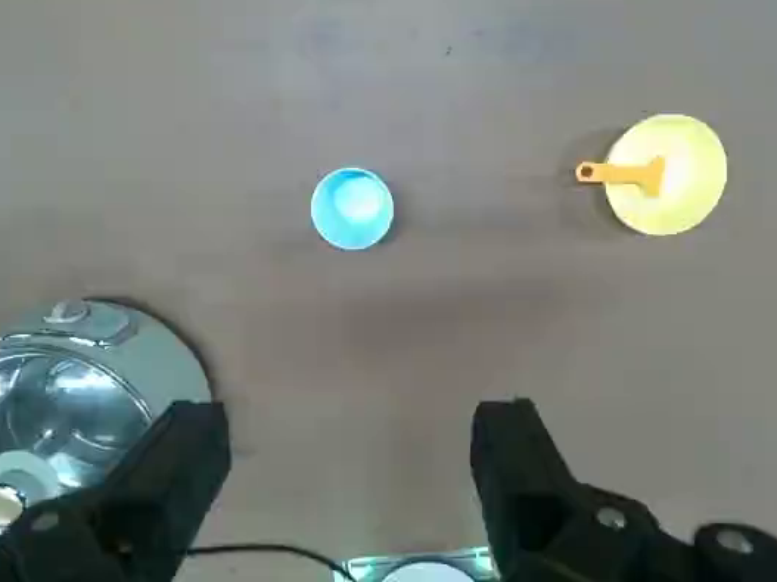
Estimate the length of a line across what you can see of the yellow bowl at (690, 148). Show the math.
Actual span ≈ 11.8 cm
Opposite edges: (665, 115), (665, 235)
Span in pixels = 235 - 115 = 120 px
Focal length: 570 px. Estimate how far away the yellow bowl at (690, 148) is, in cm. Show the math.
Distance from the camera = focal length × actual span / span in pixels = 570 × 11.8 / 120 = 56.0 cm
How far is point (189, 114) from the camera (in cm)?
59.3
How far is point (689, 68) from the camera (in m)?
0.575
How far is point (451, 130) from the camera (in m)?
0.592
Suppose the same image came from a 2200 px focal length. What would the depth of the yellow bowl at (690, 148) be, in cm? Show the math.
Distance from the camera = focal length × actual span / span in pixels = 2200 × 11.8 / 120 = 216.3 cm
